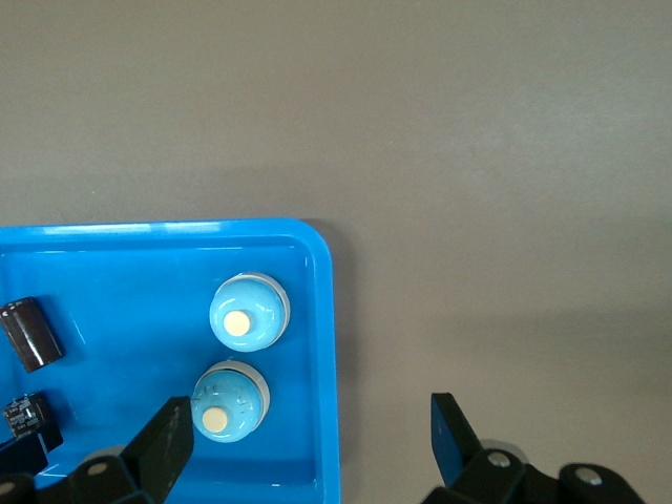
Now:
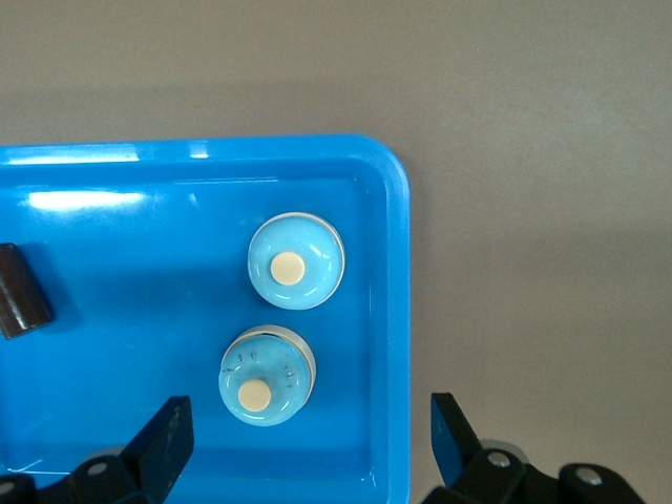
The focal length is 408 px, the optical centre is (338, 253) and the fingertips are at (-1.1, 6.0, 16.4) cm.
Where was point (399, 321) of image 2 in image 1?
[326, 361]
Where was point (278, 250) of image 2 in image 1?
[230, 308]
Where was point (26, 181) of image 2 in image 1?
[42, 248]
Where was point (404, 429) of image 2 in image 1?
[333, 446]
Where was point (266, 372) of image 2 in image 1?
[223, 402]
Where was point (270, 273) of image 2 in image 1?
[224, 327]
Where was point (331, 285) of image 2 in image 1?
[276, 330]
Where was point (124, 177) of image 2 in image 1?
[117, 246]
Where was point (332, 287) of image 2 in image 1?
[278, 331]
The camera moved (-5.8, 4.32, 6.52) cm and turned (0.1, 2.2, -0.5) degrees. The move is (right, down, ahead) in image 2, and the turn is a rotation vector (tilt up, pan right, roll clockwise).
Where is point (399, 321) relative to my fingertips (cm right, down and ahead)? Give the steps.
In image 1: (326, 361)
Lens distortion: small
Corrected for the turn = (326, 361) rotated by (-0.1, -2.2, 0.5) degrees = (309, 362)
Shift in x = 309 − 399 = -90 px
Pixels from centre = 309 − 338 = -29 px
Depth = (focal length × move right − pixels from centre × move ahead) ÷ shift = (408 × (-5.8) − (-29) × 6.52) ÷ (-90) = (-2366.4 − (-189.08)) ÷ (-90) = -2177.32 ÷ (-90) = 24.2 cm
Right of the camera = (x − centre x) × depth ÷ focal length = (399 − 338) × 24.2 ÷ 408 = 3.6 cm
Down from the camera = (y − centre y) × depth ÷ focal length = (321 − 253) × 24.2 ÷ 408 = 4.0 cm
From the fingertips = (right, down, depth) − fingertips = (3.6, 4.0, 24.2) − (-1.1, 6.0, 16.4) = (4.7, -2.0, 7.8) cm
Is that point where the fingertips would close? no
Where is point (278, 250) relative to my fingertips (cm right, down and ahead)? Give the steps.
In image 1: (230, 308)
Lens distortion: small
Corrected for the turn = (230, 308) rotated by (-0.1, -2.2, 0.5) degrees = (213, 308)
Shift in x = 213 − 278 = -65 px
Pixels from centre = 213 − 338 = -125 px
Depth = (focal length × move right − pixels from centre × move ahead) ÷ shift = (408 × (-5.8) − (-125) × 6.52) ÷ (-65) = (-2366.4 − (-815)) ÷ (-65) = -1551.4 ÷ (-65) = 23.9 cm
Right of the camera = (x − centre x) × depth ÷ focal length = (278 − 338) × 23.9 ÷ 408 = -3.5 cm
Down from the camera = (y − centre y) × depth ÷ focal length = (250 − 253) × 23.9 ÷ 408 = -0.2 cm
From the fingertips = (right, down, depth) − fingertips = (-3.5, -0.2, 23.9) − (-1.1, 6.0, 16.4) = (-2.4, -6.2, 7.5) cm
Is that point where the fingertips would close? no
